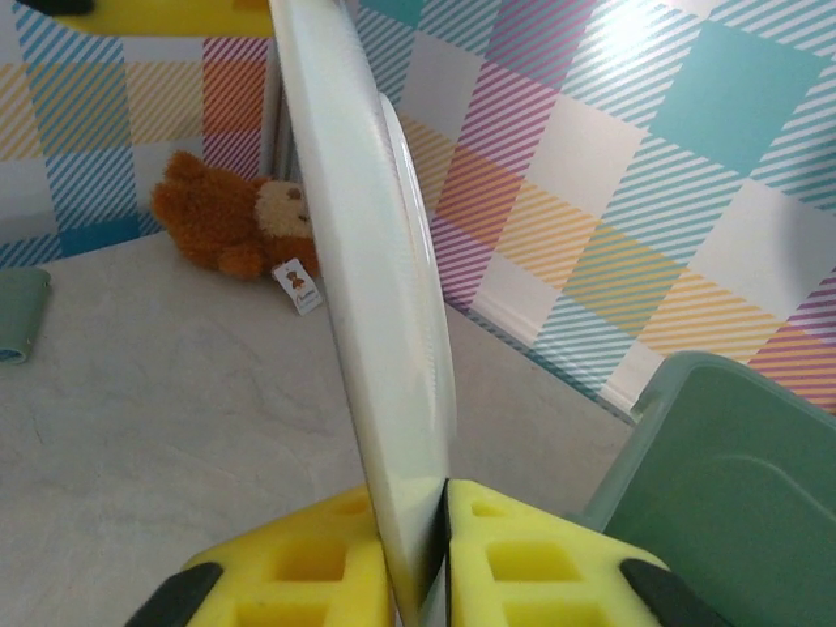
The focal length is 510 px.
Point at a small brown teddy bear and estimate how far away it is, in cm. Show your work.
Pixel: (233, 225)
Opposite edges: (223, 272), (250, 182)
Size in the image = sqrt((250 - 223)^2 + (272 - 182)^2) = 94 px
Real size: about 10.0 cm
Distance = focal length * real size / size in the image = 510 * 10.0 / 94 = 54.3 cm
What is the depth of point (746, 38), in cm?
37.2
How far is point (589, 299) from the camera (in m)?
0.521
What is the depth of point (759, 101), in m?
0.380
